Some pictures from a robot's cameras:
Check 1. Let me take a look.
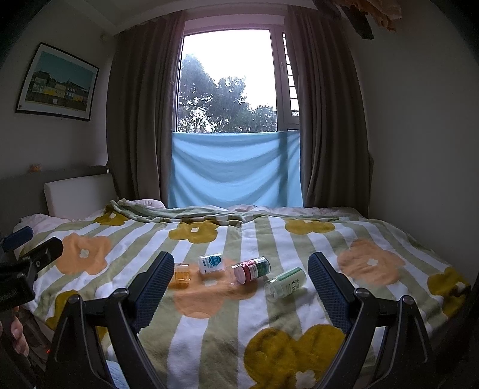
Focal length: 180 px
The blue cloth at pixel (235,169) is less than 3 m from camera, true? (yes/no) Yes.
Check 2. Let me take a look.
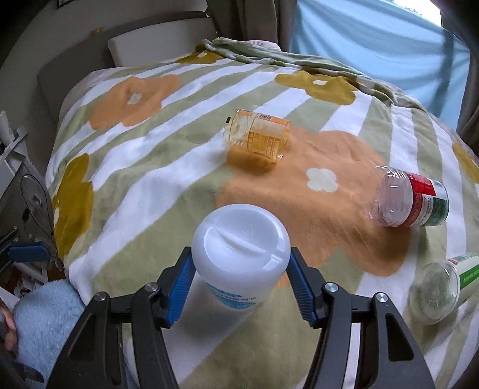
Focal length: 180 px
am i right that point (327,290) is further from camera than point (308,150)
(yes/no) No.
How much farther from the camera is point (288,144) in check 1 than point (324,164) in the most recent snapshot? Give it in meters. 1.148 m.
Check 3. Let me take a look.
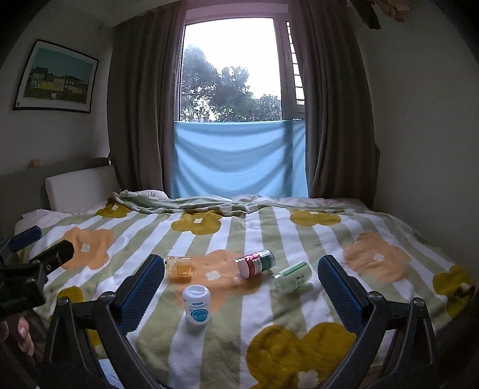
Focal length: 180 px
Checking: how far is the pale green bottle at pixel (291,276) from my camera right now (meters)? Roughly 0.410 m.
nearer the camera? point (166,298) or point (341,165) Point (166,298).
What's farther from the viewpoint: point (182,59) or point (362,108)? Point (182,59).
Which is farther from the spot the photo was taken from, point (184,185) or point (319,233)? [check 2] Point (184,185).
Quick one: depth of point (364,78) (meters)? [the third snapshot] Roughly 0.919 m.
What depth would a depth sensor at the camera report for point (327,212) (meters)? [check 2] Roughly 0.182 m.
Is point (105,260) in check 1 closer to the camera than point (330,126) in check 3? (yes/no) Yes.
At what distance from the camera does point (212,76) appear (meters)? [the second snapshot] Roughly 0.467 m.
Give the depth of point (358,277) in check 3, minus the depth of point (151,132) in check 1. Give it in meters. -0.731 m.
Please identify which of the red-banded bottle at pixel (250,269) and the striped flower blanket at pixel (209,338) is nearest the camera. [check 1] The striped flower blanket.
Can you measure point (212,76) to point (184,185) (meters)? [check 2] Roughly 0.449 m.
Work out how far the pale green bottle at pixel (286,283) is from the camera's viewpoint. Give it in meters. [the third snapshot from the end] Roughly 0.419 m.
